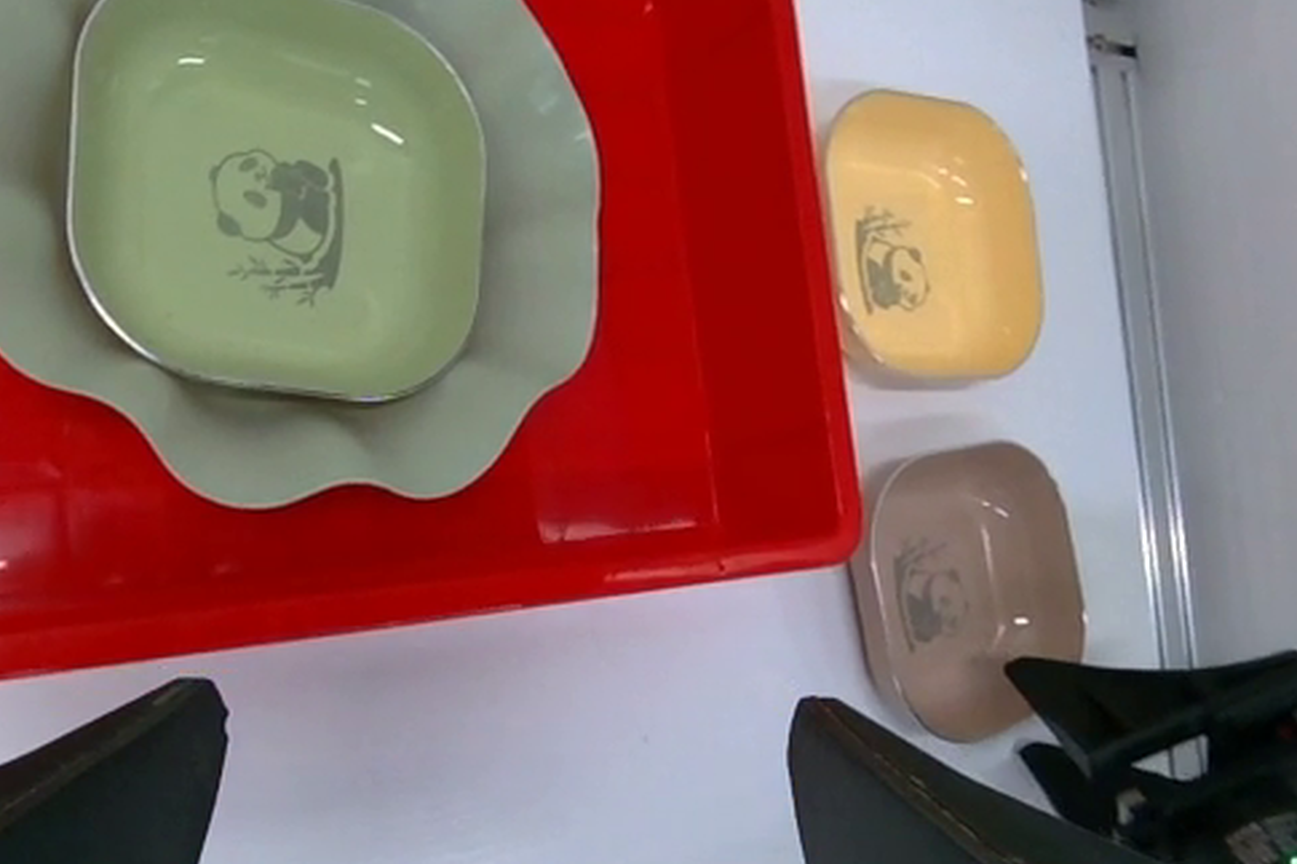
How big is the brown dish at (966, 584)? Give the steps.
Real size ≈ 15.2 cm
Edge pixels: (940, 453), (996, 733)
Size in pixels = √((996 − 940)² + (733 − 453)²) = 286 px
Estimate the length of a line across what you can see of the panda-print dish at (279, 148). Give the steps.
Real size ≈ 14.4 cm
Edge pixels: (71, 166), (482, 196)
Size in pixels = √((482 − 71)² + (196 − 166)²) = 412 px
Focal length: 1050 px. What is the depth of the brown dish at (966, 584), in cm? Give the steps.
Depth = focal length × real size ÷ size in pixels = 1050 × 15.2 ÷ 286 = 55.8 cm
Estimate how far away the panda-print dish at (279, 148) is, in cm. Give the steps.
Depth = focal length × real size ÷ size in pixels = 1050 × 14.4 ÷ 412 = 36.7 cm
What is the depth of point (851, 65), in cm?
55.1
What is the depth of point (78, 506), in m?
0.368
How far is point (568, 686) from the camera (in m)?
0.454
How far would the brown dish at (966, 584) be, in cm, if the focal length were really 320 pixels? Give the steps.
Depth = focal length × real size ÷ size in pixels = 320 × 15.2 ÷ 286 = 17.0 cm
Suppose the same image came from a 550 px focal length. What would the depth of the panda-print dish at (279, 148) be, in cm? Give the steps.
Depth = focal length × real size ÷ size in pixels = 550 × 14.4 ÷ 412 = 19.2 cm
